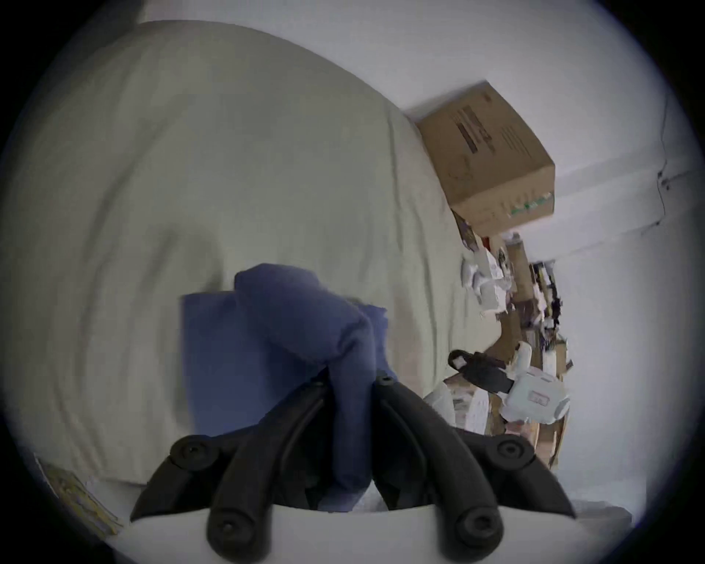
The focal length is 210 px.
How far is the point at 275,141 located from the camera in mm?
280

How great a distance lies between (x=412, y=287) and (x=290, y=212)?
0.935ft

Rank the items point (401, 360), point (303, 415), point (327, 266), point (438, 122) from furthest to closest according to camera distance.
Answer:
point (438, 122)
point (401, 360)
point (327, 266)
point (303, 415)

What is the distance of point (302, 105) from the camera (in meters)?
0.344

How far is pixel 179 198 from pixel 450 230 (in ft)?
2.576

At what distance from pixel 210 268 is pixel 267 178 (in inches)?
6.04

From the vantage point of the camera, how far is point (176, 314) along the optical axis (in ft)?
0.518

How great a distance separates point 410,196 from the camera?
21.13 inches

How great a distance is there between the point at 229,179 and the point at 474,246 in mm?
1039

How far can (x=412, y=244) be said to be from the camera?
474 mm

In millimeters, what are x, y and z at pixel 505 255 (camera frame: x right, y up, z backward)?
(1188, 216, -1348)

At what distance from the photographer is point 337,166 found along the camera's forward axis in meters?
0.364

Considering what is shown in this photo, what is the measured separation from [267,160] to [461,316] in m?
0.652

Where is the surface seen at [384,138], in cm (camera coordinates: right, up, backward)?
(10.1, 45.4, -55.2)

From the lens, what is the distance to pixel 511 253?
1.410m

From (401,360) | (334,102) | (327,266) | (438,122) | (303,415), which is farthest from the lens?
(438,122)

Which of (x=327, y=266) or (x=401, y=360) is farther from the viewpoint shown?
(x=401, y=360)

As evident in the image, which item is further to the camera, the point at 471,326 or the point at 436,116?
the point at 436,116

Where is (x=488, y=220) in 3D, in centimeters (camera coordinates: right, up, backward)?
(67.1, 31.0, -86.9)

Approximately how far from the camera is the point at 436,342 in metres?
0.459

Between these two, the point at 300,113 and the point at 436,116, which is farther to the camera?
the point at 436,116

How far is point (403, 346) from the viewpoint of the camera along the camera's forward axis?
1.221ft

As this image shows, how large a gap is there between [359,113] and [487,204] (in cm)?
62.6
